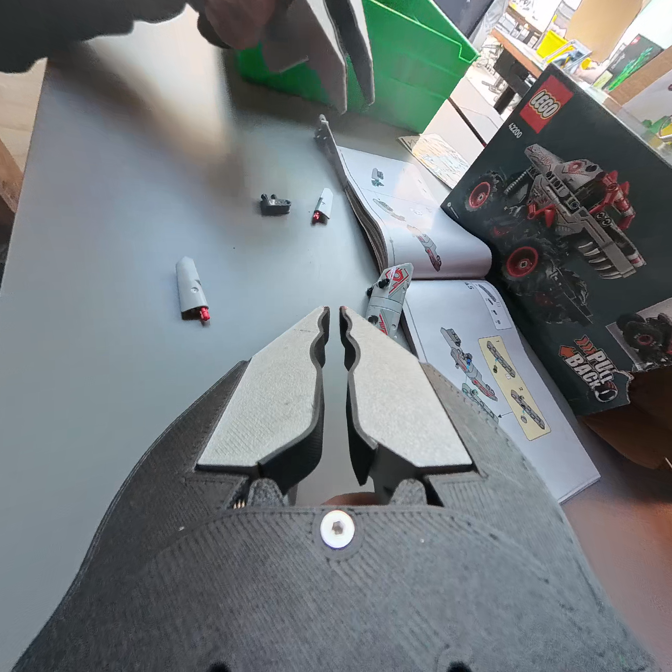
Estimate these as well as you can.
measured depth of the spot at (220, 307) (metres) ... 0.180
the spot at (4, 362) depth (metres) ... 0.129
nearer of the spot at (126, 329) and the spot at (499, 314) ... spot at (126, 329)
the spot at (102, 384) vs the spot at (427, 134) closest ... spot at (102, 384)
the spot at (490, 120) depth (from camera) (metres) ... 0.598
